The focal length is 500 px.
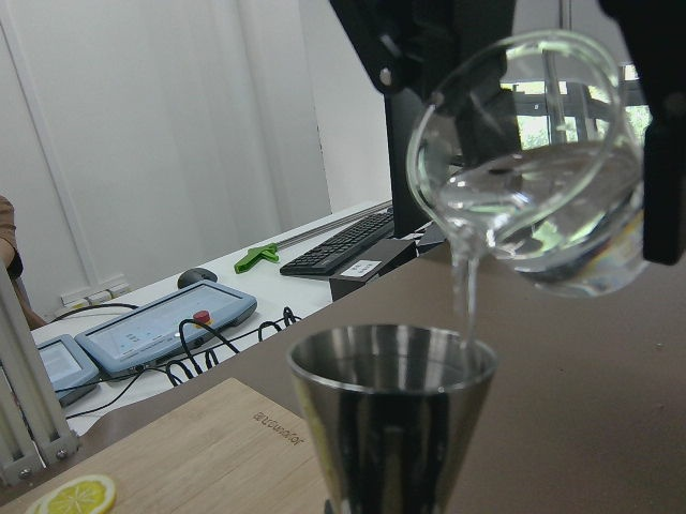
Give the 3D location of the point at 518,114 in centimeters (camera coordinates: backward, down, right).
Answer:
(-11.1, -3.3, 3.9)

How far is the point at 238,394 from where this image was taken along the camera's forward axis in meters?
0.533

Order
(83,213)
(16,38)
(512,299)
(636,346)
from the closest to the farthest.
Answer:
(636,346), (512,299), (16,38), (83,213)

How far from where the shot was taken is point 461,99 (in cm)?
11.8

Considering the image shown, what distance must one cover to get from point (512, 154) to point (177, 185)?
2660 mm

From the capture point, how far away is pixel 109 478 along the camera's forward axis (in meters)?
0.428

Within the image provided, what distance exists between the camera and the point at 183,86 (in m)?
2.538

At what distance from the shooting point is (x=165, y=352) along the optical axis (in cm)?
84.8

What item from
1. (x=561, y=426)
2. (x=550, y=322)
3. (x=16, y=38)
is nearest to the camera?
(x=561, y=426)

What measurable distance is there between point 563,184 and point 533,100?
2.0 cm

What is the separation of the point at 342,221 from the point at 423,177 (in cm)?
142.3

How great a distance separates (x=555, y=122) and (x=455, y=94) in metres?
0.024

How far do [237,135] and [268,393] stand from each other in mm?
2206

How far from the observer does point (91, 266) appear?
7.691 ft

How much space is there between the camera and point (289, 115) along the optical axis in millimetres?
2372

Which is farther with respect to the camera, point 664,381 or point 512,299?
point 512,299

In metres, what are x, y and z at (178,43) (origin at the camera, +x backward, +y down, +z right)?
(-2.483, -1.081, -0.823)

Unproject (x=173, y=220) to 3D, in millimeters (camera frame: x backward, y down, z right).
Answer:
(-2602, -208, -889)

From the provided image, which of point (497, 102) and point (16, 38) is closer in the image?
point (497, 102)

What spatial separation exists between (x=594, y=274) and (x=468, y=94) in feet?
0.174

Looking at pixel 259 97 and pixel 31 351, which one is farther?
pixel 259 97

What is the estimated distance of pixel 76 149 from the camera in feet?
7.328

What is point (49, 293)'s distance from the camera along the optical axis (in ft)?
7.384
